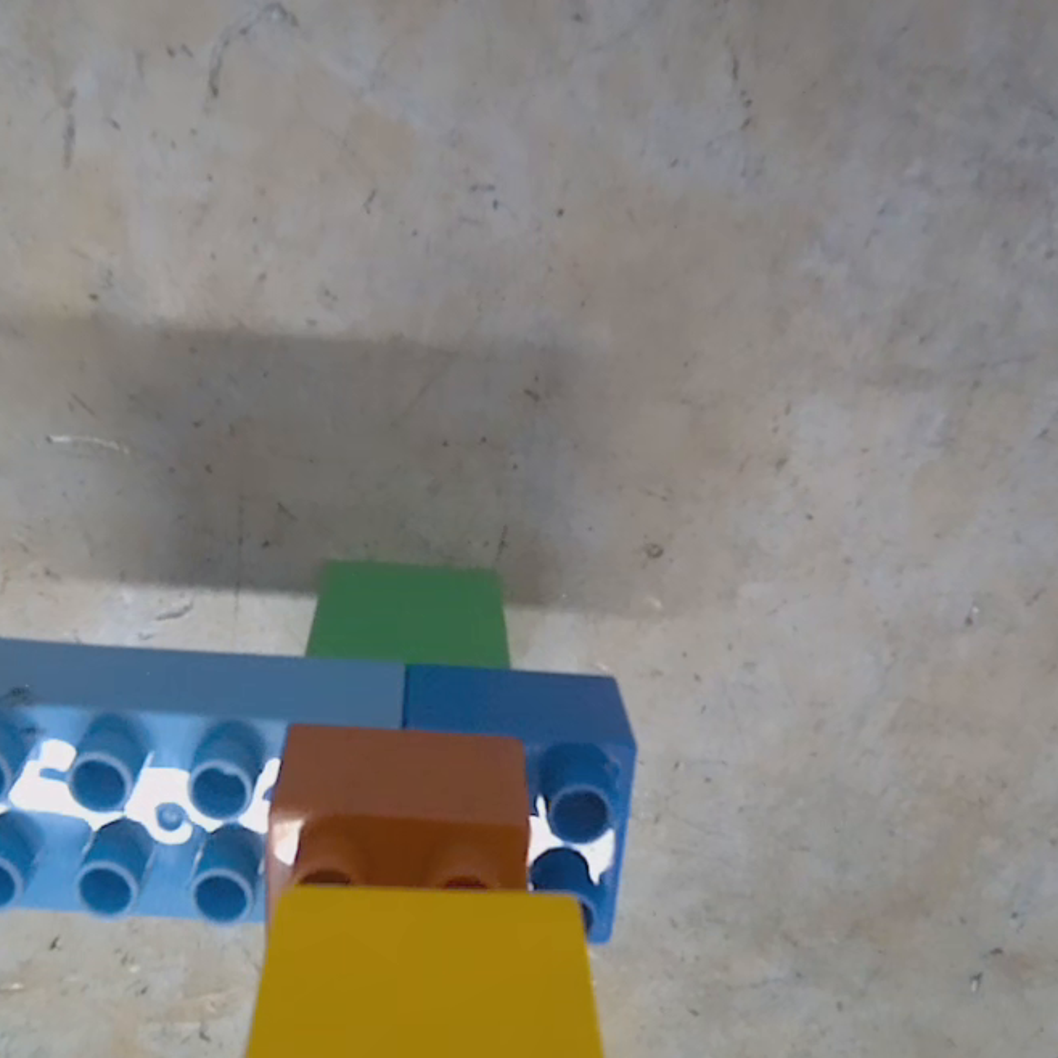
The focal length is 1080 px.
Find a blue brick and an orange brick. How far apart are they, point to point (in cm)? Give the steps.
Blue brick: pixel (100, 750), depth ≈ 14.6 cm
Orange brick: pixel (389, 809), depth ≈ 12.9 cm
Difference in the image plane ≈ 4.0 cm
Depth difference = 14.6 − 12.9 = 1.7 cm
Straight-line distance = √(difference in the image plane² + depth difference²) = √(4.0² + 1.7²) = 4.3 cm
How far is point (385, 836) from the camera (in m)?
0.129
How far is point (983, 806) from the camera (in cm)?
22.0
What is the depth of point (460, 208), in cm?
18.1
